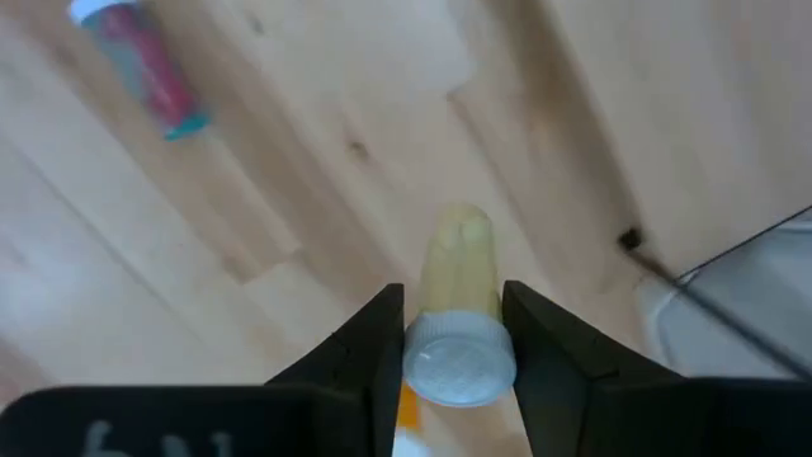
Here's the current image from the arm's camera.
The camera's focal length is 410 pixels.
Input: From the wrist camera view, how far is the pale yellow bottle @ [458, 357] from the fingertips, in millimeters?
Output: 26 millimeters from the fingertips.
